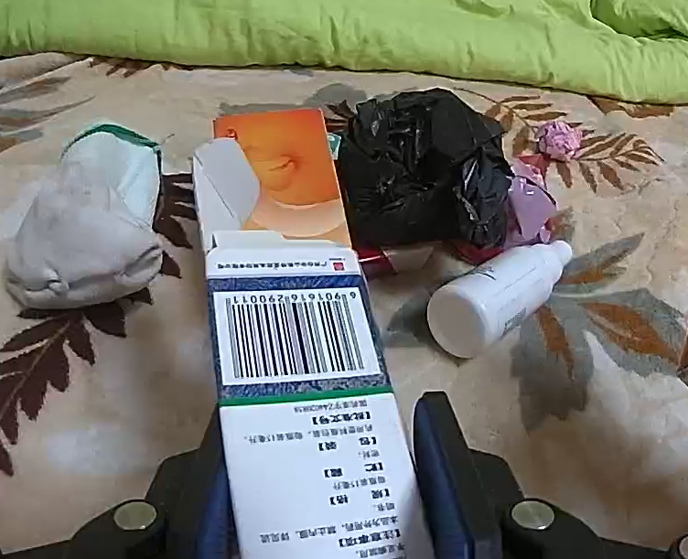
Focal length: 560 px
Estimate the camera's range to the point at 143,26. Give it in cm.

38.9 cm.

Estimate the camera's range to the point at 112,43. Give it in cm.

38.8 cm.

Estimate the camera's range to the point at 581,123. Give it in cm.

40.7 cm.

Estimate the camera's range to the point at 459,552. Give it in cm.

7.5 cm.

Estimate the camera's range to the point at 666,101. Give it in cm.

48.3 cm.

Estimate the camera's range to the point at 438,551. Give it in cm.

8.6 cm.

